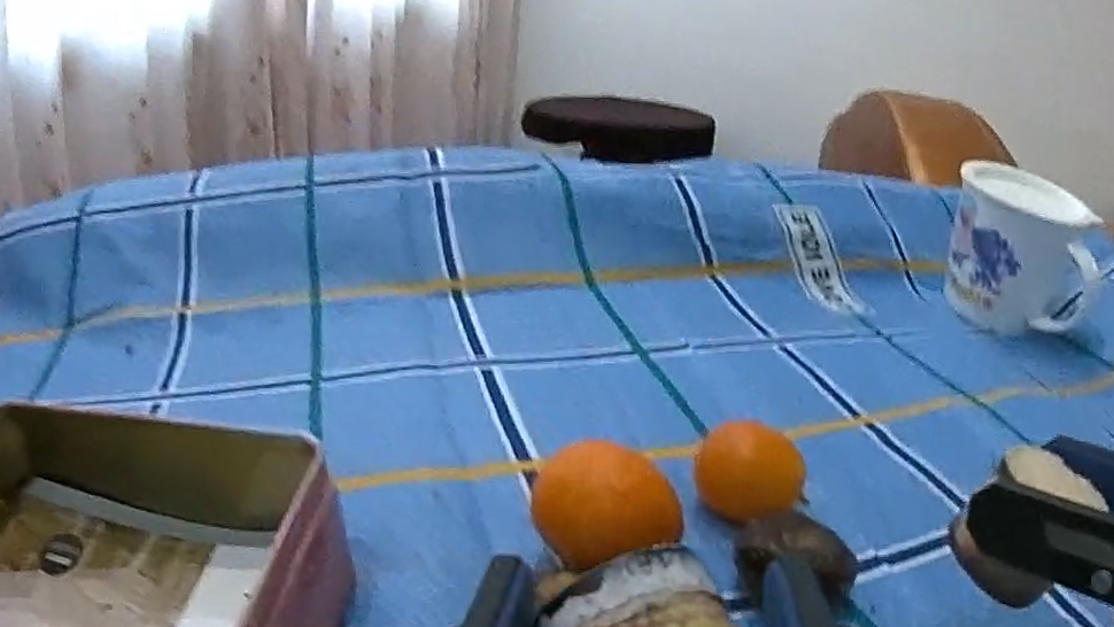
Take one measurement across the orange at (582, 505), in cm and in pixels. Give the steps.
Actual span ~ 4.0 cm
Edges: (534, 521), (667, 479)
Span in the image = sqrt((667 - 534)**2 + (521 - 479)**2) = 139 px
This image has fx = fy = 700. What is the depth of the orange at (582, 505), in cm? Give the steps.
Distance from the camera = focal length * actual span / span in the image = 700 * 4.0 / 139 = 20.1 cm
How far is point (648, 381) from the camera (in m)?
0.323
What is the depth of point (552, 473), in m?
0.201
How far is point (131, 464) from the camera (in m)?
0.188
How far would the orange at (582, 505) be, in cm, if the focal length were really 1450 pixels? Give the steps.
Distance from the camera = focal length * actual span / span in the image = 1450 * 4.0 / 139 = 41.7 cm
